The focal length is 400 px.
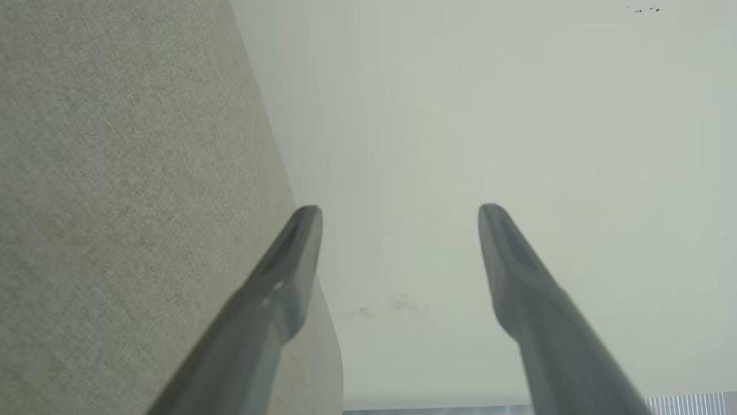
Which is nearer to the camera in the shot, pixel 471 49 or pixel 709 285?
pixel 471 49

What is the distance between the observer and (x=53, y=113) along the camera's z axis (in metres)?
0.172

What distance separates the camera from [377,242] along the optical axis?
0.821 m

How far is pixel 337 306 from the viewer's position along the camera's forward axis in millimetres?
951

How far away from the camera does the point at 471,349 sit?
1.049 metres

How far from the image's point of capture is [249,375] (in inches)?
2.76

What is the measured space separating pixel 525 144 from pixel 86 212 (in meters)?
0.632

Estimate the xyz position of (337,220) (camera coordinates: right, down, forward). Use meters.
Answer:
(-0.060, 0.024, 0.785)

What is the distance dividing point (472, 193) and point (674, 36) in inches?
16.05

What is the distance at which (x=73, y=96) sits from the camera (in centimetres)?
18.1

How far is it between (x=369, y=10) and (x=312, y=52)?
0.337 feet

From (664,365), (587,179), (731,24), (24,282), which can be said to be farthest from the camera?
(664,365)

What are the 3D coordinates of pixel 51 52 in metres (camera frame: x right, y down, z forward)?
(-0.131, -0.064, 0.171)

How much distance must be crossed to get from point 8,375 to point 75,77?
121mm

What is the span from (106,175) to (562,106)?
629mm

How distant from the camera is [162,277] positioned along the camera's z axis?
234 millimetres

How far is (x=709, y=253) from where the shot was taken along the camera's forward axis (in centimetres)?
81.9

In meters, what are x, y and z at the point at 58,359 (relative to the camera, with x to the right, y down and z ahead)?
(-0.125, 0.061, 0.172)

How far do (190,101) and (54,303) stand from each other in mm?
148

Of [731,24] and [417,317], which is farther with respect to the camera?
[417,317]

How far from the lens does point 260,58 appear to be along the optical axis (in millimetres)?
590

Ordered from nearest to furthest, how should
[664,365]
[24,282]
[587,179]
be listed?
1. [24,282]
2. [587,179]
3. [664,365]

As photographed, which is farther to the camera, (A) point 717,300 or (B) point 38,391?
(A) point 717,300
